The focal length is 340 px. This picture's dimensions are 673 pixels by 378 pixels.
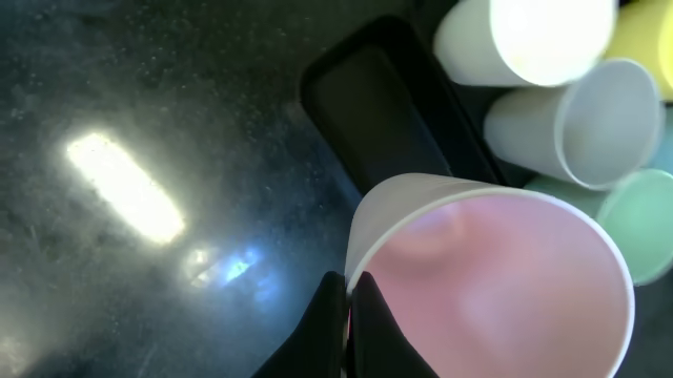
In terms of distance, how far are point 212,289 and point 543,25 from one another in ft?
0.865

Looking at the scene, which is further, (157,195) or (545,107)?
(157,195)

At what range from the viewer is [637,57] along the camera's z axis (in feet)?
0.695

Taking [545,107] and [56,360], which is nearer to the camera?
[545,107]

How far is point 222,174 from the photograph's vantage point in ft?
0.779

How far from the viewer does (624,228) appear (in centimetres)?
24.7

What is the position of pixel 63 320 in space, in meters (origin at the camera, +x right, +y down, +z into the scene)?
(-0.178, 0.088, 0.227)

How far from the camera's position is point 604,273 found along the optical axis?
9.7 centimetres

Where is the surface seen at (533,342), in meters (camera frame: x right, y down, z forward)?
(0.071, 0.053, 0.117)

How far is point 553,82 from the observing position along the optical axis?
0.609ft

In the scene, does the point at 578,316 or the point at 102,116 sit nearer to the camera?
the point at 578,316

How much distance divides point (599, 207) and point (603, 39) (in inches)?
4.00

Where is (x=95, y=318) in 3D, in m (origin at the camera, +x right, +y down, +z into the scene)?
(-0.160, 0.088, 0.231)

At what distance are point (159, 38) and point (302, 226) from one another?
158 millimetres

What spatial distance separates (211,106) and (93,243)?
4.73 inches

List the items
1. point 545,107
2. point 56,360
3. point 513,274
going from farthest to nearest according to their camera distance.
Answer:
point 56,360 > point 545,107 > point 513,274

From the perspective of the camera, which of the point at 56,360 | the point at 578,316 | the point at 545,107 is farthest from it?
the point at 56,360

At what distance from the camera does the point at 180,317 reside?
24.4 centimetres

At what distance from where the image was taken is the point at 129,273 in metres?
0.232

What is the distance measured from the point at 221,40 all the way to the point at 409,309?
0.660 ft

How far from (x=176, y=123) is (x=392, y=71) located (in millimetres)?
158

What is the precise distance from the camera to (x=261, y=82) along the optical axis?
235 millimetres

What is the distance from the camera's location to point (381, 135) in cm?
26.0
